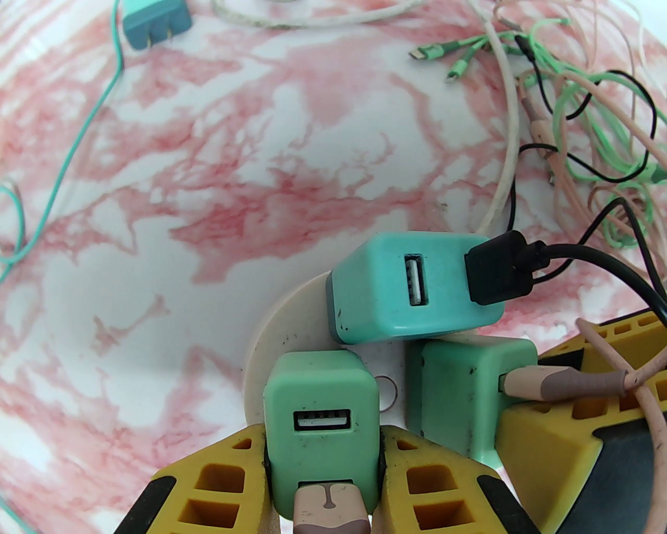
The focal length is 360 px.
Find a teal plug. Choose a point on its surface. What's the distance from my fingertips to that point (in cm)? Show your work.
Where the fingertips would meet: pixel (305, 430), depth ≈ 9.2 cm
Teal plug: pixel (402, 286), depth ≈ 8.0 cm
Forward = object depth - fingertip depth = 8.0 - 9.2 = -1.2 cm
Right of the fingertips ≈ 2.3 cm
Down from the fingertips ≈ -4.2 cm
Total distance = √(forward² + right² + down²) = √((-1.2)² + 2.3² + (-4.2)²) = 4.9 cm
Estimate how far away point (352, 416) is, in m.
0.07
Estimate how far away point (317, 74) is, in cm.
16.9
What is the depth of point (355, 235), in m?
0.16
